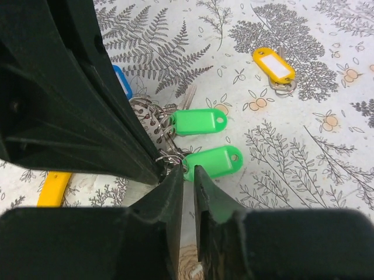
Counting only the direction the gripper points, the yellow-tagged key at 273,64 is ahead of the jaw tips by 111 millimetres.
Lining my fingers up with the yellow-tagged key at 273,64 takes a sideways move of 79 millimetres right.
